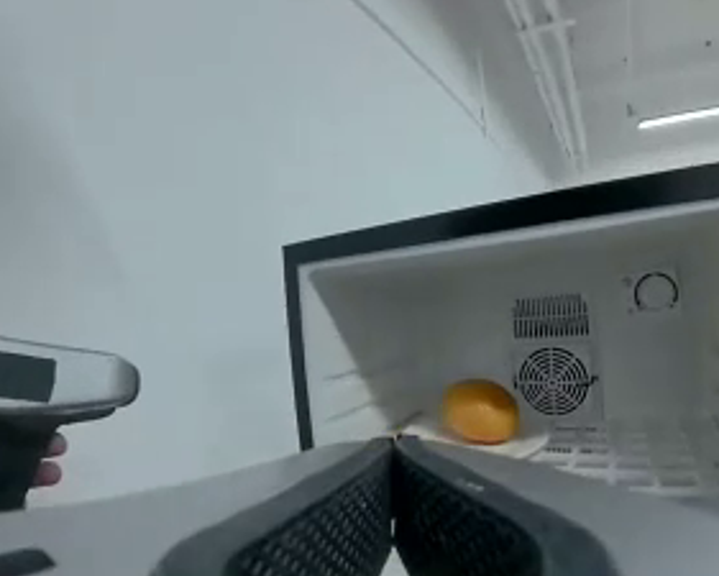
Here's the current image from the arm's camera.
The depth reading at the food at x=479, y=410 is 34.6 cm.
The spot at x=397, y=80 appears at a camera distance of 121.3 cm.
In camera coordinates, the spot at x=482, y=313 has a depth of 45.3 cm.
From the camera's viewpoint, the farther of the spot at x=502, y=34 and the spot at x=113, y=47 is the spot at x=502, y=34.
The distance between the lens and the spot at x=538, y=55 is 211.9 cm.
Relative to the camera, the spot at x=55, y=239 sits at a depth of 42.5 cm.
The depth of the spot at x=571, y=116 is 305.7 cm.
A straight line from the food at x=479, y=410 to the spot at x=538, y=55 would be 265.5 cm long.
